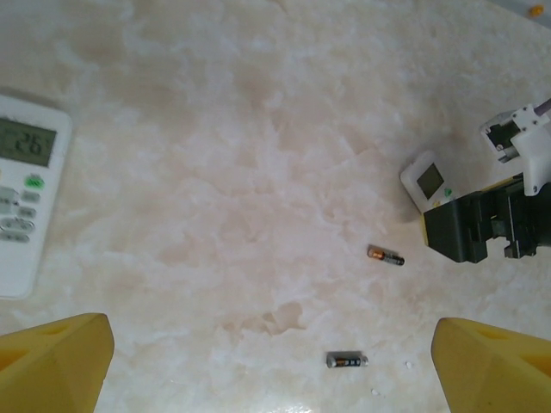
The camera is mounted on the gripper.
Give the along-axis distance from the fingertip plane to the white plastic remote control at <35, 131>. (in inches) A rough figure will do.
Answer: roughly 6 inches
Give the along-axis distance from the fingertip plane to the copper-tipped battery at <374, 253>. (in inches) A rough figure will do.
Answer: roughly 9 inches
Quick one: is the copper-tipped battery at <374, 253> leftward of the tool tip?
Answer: nope
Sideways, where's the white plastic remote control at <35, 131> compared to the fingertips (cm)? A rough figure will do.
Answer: left: 16 centimeters
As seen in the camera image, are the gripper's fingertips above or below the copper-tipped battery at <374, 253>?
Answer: below
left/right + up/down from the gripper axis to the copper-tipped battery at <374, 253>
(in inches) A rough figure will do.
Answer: right: 4 inches, then down: 5 inches
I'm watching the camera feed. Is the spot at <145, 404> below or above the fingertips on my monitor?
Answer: below
